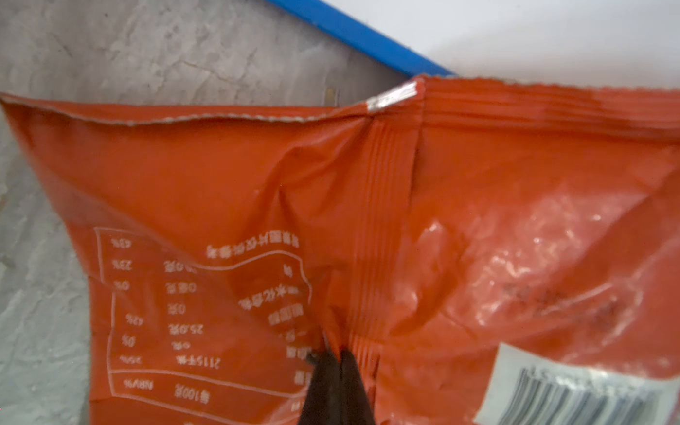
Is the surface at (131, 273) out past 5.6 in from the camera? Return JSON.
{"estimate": false}
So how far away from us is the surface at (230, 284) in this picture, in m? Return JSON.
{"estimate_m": 0.100}
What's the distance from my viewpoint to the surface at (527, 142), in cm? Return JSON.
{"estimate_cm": 8.1}
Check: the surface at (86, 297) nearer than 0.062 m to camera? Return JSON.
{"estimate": false}
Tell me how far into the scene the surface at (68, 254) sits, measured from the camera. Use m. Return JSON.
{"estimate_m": 0.110}
